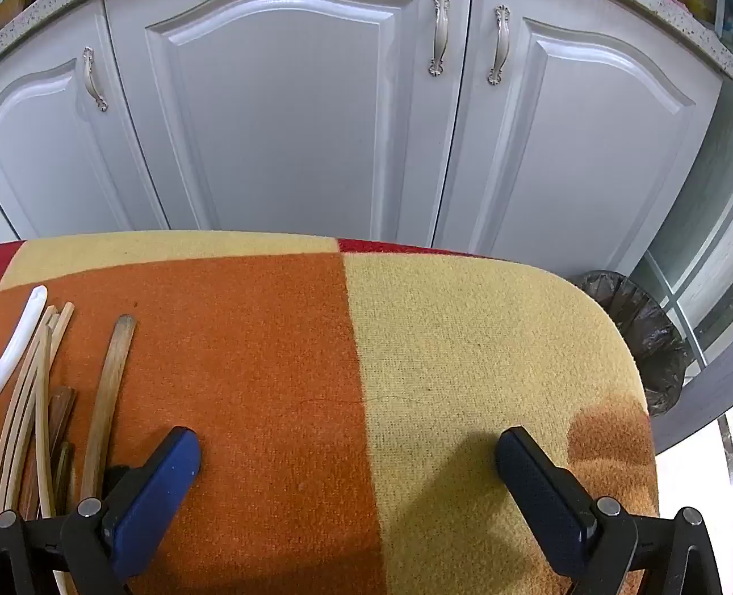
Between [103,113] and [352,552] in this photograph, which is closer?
[352,552]

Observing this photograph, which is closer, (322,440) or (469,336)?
(322,440)

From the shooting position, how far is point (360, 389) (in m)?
0.120

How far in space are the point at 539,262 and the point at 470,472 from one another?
0.567 meters

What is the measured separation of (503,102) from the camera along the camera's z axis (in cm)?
37.2

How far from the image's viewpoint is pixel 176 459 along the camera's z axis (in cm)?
8.3

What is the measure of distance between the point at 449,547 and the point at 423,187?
46.4cm

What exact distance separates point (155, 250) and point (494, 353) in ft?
0.580

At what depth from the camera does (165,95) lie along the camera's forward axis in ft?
1.156

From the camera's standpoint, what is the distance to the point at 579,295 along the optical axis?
15.8 cm

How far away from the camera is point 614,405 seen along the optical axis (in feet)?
0.382

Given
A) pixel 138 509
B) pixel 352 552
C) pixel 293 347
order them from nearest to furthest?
pixel 138 509
pixel 352 552
pixel 293 347

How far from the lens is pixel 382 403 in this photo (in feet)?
0.384

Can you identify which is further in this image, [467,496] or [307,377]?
[307,377]

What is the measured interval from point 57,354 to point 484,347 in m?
0.199

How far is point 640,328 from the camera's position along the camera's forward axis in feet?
1.724

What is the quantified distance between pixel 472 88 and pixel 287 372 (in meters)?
0.407

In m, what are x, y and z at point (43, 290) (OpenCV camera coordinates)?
(-0.176, -0.010, 0.131)

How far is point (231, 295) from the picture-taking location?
0.146m

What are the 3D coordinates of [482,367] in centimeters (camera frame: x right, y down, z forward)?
(4.5, 2.6, 12.8)

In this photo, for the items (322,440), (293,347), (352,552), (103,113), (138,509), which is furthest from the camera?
(103,113)

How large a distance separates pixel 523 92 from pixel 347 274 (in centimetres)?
38.5

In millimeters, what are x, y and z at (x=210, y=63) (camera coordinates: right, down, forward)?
(-183, -297, 329)
